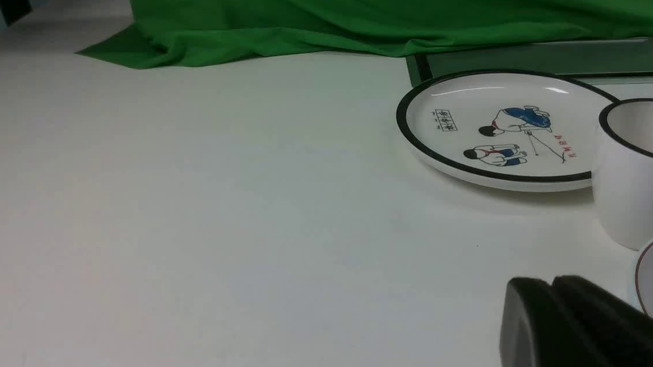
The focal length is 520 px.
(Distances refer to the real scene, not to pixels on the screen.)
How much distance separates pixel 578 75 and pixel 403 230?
0.30 m

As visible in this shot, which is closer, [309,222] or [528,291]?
[528,291]

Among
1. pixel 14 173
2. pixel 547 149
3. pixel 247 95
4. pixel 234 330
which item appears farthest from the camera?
pixel 247 95

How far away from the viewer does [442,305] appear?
288 millimetres

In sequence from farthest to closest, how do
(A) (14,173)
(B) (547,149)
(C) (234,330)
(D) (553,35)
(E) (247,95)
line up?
(D) (553,35)
(E) (247,95)
(A) (14,173)
(B) (547,149)
(C) (234,330)

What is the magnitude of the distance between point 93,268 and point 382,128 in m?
0.25

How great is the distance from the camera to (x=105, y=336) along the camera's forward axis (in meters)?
0.29

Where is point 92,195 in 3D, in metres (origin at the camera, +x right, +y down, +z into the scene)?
(-0.174, 0.009, 0.398)

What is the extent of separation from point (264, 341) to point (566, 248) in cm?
19.0

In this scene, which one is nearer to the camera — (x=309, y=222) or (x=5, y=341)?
(x=5, y=341)

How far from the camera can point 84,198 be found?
0.40 metres

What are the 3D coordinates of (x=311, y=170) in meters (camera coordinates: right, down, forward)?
(-0.012, -0.010, 0.409)

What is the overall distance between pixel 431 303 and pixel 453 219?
78 mm

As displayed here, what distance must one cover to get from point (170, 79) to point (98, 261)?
0.28m

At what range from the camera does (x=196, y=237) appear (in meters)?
0.35

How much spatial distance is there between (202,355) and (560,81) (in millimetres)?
376

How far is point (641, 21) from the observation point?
58.4cm

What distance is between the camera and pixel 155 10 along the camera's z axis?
607 mm

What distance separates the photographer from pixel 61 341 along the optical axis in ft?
0.94

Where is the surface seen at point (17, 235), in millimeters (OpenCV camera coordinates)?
(-210, 36, 364)

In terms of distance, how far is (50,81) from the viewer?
0.58 metres

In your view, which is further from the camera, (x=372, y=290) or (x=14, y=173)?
(x=14, y=173)

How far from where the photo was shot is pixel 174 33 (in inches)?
23.24
